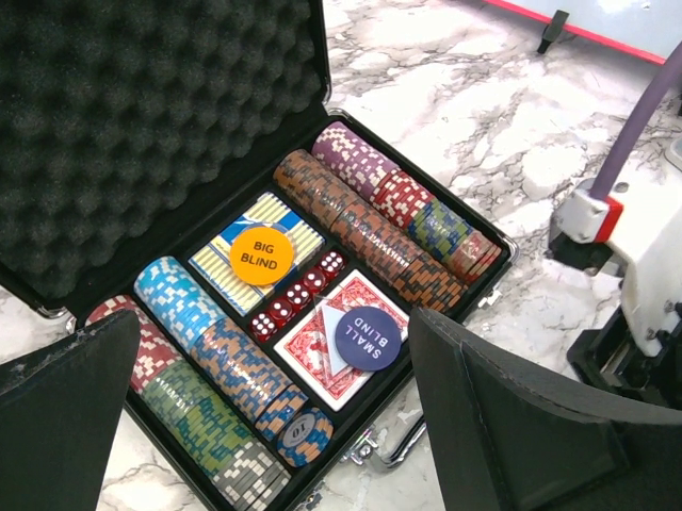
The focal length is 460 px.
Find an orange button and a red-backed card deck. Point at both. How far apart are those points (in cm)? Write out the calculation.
Orange button: at (261, 254), depth ~ 35.5 cm
Red-backed card deck: at (336, 380), depth ~ 32.8 cm
Difference in the image plane ~ 10.5 cm
Depth difference = 35.5 - 32.8 = 2.7 cm
Distance = sqrt(difference in the image plane**2 + depth difference**2) = sqrt(10.5**2 + 2.7**2) = 10.8 cm
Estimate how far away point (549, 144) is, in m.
0.448
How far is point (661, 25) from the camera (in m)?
0.441
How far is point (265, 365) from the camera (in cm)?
31.8
